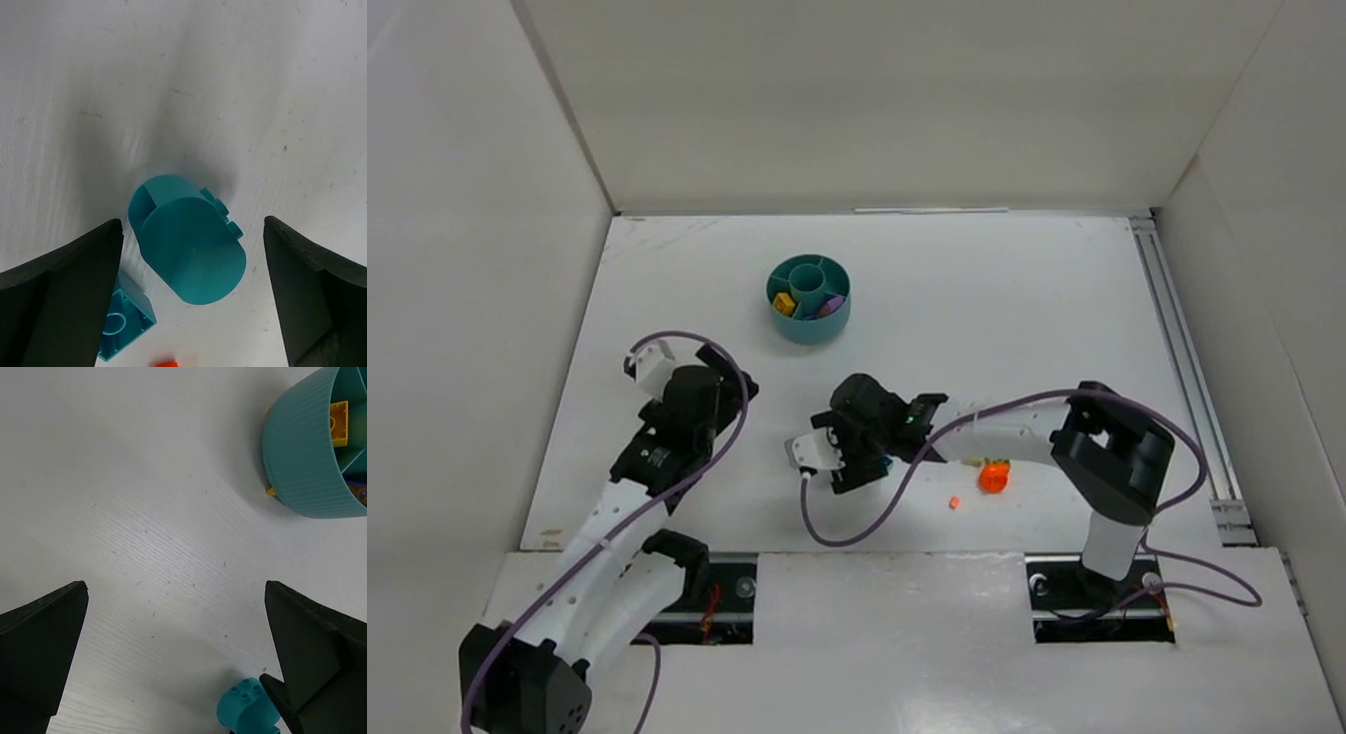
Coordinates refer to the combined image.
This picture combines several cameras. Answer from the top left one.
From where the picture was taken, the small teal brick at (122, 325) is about 6 inches away.
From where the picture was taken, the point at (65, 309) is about 4 inches away.
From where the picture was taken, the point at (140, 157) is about 6 inches away.
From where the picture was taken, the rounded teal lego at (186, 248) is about 5 inches away.
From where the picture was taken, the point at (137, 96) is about 5 inches away.
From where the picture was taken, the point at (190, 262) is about 5 inches away.
